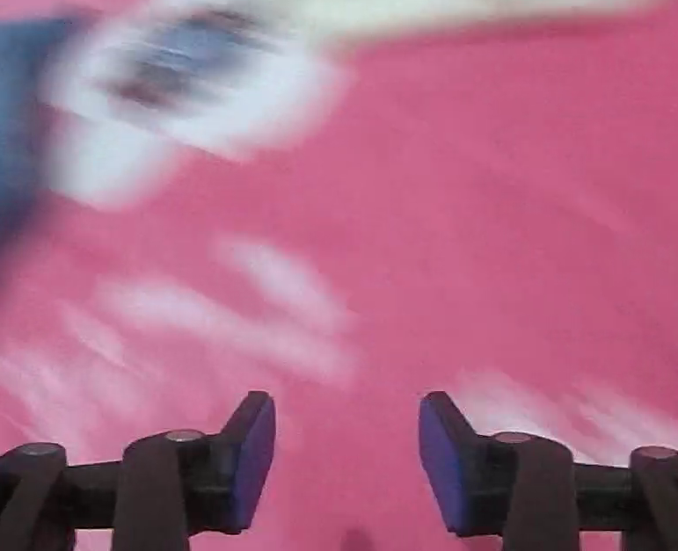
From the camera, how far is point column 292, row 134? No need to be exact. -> 33 centimetres
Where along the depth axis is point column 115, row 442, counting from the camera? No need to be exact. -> 26 centimetres
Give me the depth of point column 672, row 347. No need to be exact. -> 22 centimetres
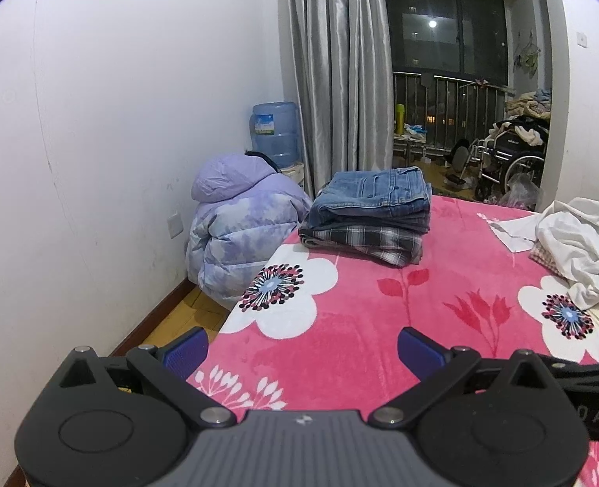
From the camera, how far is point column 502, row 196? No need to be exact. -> 176 centimetres
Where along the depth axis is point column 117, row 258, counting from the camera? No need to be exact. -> 90 centimetres
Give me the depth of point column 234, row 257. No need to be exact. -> 88 centimetres
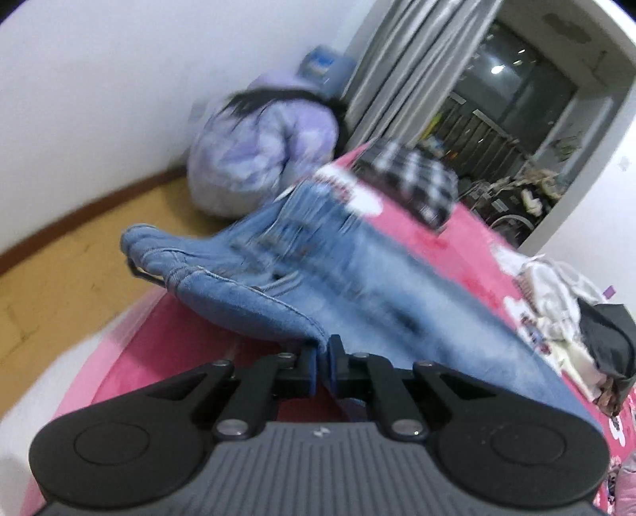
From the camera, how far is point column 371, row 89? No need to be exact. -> 150 centimetres
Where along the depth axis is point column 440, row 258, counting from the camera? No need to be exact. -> 54 centimetres
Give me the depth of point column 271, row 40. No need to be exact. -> 100 centimetres
